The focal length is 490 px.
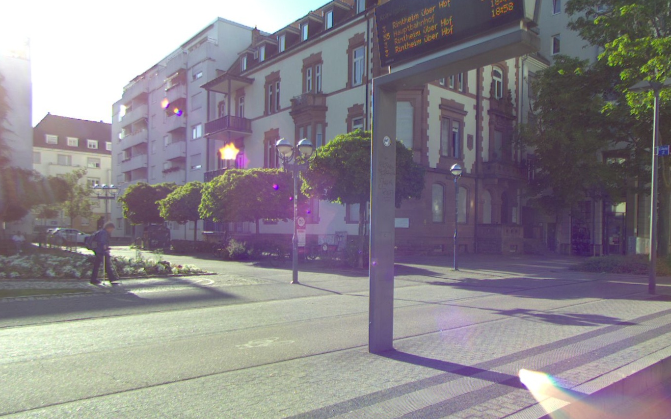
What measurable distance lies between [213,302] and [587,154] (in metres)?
24.9

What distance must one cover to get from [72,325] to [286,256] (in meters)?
17.5

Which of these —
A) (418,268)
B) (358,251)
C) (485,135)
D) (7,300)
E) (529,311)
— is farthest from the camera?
(485,135)

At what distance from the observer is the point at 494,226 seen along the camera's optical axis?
2958 cm

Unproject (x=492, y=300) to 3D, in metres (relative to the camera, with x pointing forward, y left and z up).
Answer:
(9.35, -3.04, -1.70)

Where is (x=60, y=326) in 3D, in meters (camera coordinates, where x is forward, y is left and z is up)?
(7.28, 4.12, -1.69)

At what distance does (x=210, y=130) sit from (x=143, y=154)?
21.0m

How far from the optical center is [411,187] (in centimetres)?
1755

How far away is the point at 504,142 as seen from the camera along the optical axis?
3059cm

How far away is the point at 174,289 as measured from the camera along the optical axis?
1136cm

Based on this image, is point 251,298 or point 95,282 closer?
point 251,298

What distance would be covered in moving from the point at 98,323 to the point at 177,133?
46848mm

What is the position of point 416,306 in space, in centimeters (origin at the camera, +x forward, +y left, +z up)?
(860, -145, -166)

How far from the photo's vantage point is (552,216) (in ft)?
117

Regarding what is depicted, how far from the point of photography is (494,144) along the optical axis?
31.1m

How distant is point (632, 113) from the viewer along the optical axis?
16.4 metres

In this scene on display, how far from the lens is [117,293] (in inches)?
420

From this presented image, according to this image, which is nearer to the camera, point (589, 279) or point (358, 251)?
point (589, 279)

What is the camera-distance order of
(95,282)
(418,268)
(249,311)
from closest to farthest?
(249,311), (95,282), (418,268)

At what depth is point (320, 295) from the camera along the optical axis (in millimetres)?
11275

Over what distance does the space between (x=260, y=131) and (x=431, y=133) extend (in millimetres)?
14694

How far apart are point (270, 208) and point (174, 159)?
31715mm

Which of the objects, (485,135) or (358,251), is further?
(485,135)
